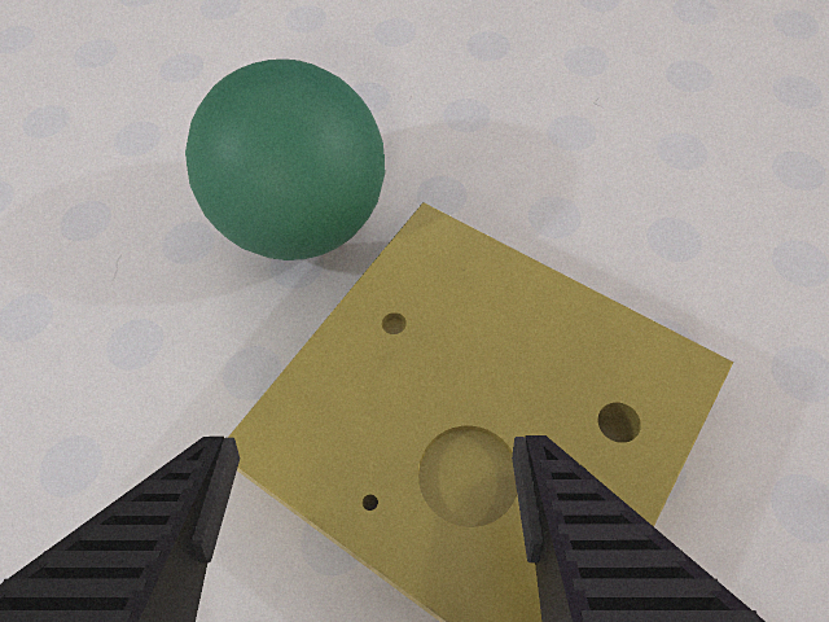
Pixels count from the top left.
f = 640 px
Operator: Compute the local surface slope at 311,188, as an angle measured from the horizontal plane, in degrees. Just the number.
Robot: 62
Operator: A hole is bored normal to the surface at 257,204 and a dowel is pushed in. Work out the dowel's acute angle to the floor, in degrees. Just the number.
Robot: 27
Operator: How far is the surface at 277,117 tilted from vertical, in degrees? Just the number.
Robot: 67
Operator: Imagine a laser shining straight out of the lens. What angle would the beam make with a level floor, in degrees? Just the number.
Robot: 61
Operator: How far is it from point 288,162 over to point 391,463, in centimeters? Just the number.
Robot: 9.2
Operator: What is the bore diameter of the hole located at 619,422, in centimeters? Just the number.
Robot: 1.2
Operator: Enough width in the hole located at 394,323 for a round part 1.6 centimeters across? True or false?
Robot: false
